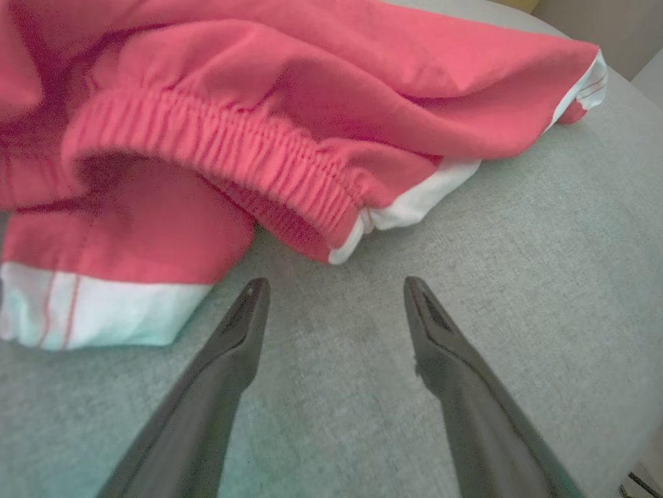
The distance from the camera to the spot at pixel (278, 402) is 10.2 cm.
In this image, the depth of the spot at pixel (464, 135) is roughly 15.2 cm.
Of the spot at pixel (385, 277) and the spot at pixel (60, 216), the one in front from the camera's view is the spot at pixel (60, 216).
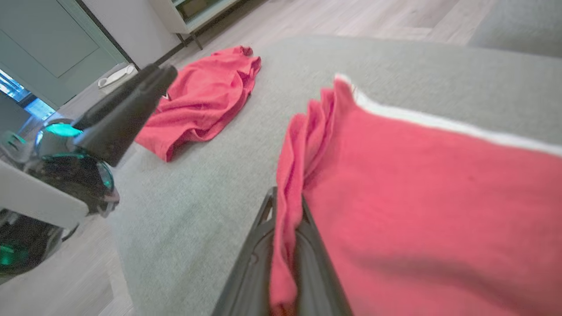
The distance from the camera to the spot at pixel (150, 137) is 30.2 cm.
In this image, the depth of the spot at pixel (386, 141) is roughly 17.2 cm.
Of the spot at pixel (146, 296) and the spot at pixel (508, 175), the one in front from the camera's view is the spot at pixel (508, 175).
